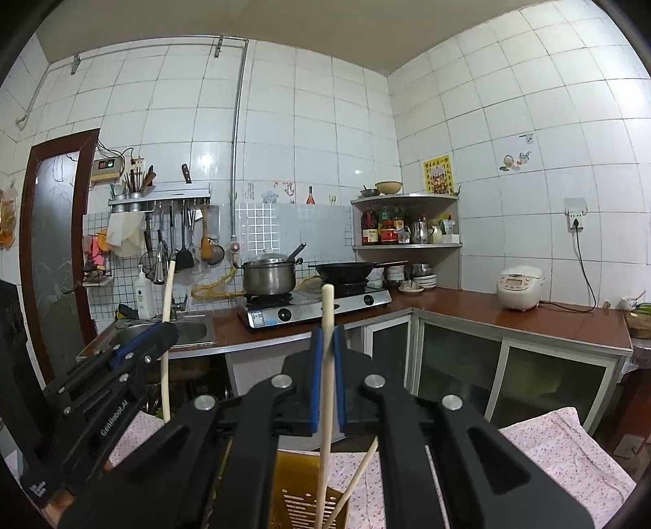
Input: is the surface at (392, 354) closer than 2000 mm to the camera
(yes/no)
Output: yes
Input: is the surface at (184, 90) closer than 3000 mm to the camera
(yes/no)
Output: yes
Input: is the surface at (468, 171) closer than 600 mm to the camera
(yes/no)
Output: no
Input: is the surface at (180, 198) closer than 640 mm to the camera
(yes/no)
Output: no
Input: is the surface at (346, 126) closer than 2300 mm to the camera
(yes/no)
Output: yes
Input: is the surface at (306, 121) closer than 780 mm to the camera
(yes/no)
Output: no
